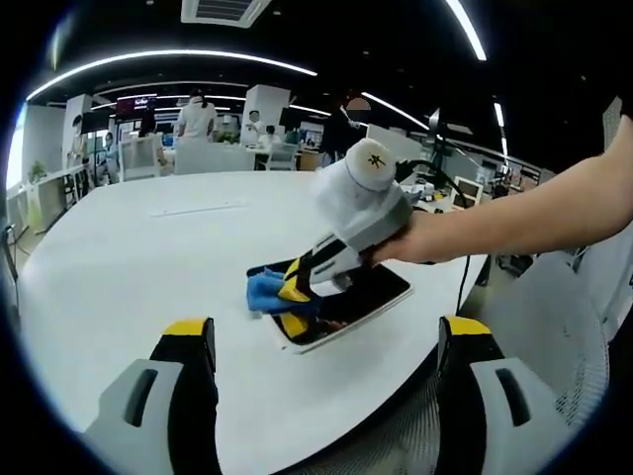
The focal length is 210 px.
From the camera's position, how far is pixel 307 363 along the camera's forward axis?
18.5 centimetres

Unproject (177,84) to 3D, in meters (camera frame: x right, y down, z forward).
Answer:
(-3.788, -3.849, 3.369)

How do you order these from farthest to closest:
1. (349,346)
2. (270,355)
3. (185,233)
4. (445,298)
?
(185,233) → (445,298) → (349,346) → (270,355)

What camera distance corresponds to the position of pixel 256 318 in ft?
0.750

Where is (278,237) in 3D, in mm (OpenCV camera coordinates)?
(-94, 10, 430)

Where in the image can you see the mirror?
[381, 297]

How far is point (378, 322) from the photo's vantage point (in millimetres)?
254

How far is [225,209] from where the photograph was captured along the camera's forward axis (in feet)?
1.766

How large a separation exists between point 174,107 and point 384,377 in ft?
20.566

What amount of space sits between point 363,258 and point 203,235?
0.352 metres

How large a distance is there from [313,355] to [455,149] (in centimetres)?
559.5

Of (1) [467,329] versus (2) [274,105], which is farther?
(2) [274,105]

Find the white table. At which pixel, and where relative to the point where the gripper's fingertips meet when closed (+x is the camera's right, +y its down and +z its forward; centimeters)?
(148, 267), offset (-28.4, 0.6, 12.7)

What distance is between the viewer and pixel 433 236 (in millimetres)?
156

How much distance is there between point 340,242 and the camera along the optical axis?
0.716 feet

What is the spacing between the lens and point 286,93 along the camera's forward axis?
4858 mm

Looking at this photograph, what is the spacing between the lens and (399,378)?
17.5cm

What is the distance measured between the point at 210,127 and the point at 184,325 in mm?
2559

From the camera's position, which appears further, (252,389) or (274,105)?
(274,105)
